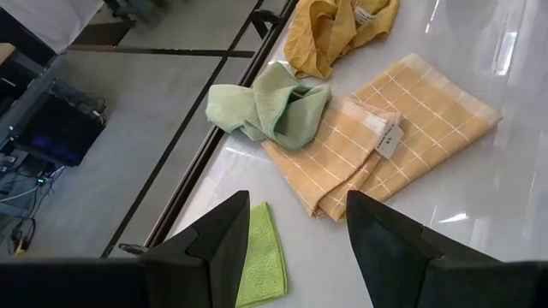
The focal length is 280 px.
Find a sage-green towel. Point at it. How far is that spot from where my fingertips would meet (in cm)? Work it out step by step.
Where the fingertips would meet: at (301, 204), depth ≈ 11.0 cm
Sage-green towel: at (272, 110), depth ≈ 47.3 cm
Ahead = object depth - fingertip depth = 47.3 - 11.0 = 36.3 cm
Right of the fingertips ≈ -1.6 cm
Down from the fingertips ≈ -9.7 cm
Straight-line distance = √(ahead² + right² + down²) = √(36.3² + (-1.6)² + (-9.7)²) = 37.6 cm
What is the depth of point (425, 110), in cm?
42.3
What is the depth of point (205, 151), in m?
0.590
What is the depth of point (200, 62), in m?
2.477
